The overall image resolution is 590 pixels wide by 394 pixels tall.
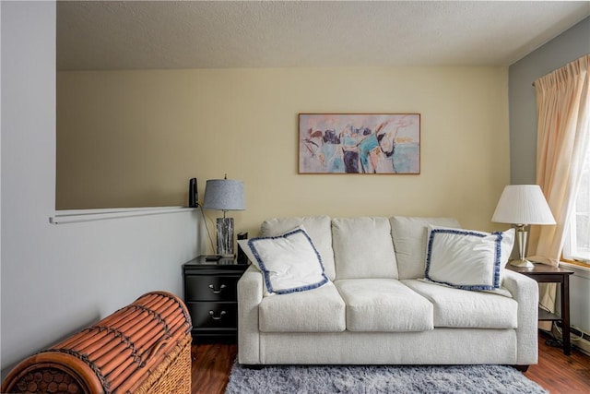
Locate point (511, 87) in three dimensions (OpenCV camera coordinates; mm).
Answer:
(2109, -1070, 3422)

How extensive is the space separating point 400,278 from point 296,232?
0.98 meters

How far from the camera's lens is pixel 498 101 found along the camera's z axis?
3.46 meters

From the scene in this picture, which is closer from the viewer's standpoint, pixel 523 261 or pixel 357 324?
pixel 357 324

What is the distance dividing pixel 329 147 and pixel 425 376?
82.0 inches

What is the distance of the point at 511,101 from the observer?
135 inches

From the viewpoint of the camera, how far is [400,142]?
343 centimetres

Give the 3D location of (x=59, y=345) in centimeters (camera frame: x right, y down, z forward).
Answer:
(-78, 49, 116)

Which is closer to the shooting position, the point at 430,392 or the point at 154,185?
the point at 430,392

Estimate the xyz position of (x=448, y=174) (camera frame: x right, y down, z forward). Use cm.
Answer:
(151, -22, 346)

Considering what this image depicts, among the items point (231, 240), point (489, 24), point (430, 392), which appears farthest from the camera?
point (231, 240)

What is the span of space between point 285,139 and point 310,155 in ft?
0.96

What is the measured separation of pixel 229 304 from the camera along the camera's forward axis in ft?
9.32

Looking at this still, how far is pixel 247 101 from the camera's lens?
3.48 meters

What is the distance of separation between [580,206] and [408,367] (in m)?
1.81

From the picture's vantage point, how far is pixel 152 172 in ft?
11.5

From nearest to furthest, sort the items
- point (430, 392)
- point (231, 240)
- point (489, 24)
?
1. point (430, 392)
2. point (489, 24)
3. point (231, 240)

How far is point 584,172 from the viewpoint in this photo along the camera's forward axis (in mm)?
2641

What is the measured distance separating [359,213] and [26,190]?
2723mm

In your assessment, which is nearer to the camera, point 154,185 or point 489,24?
point 489,24

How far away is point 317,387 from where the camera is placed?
2.12 m

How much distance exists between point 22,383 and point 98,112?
3.06 m

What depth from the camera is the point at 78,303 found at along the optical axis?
1567 mm
